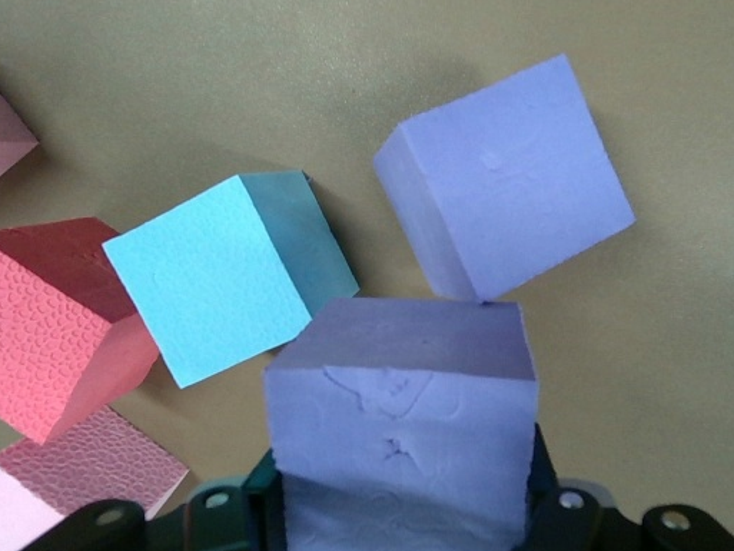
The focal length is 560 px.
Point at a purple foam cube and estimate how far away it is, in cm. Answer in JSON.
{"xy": [7, 138], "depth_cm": 23.9}
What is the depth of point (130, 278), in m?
0.197
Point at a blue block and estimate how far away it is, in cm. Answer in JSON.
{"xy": [228, 274], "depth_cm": 19.3}
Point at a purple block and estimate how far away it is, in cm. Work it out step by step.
Location: (501, 181)
Edge pixels: (464, 98), (539, 272)
Span in pixels = √((539 - 464)² + (272 - 98)²) = 189 px
Actual span ≈ 5.7 cm
Distance = focal length × actual span / span in pixels = 560 × 5.7 / 189 = 16.9 cm
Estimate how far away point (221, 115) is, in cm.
24.5
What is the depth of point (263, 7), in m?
0.235
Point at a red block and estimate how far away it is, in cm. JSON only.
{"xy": [67, 344], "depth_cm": 20.2}
